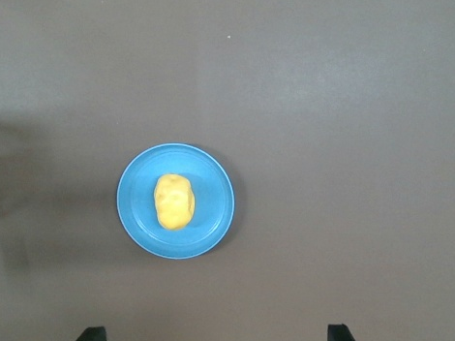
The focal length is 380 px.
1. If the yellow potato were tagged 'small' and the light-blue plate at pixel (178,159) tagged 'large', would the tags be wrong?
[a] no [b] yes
a
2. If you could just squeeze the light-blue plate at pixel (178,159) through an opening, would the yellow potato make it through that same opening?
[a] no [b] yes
b
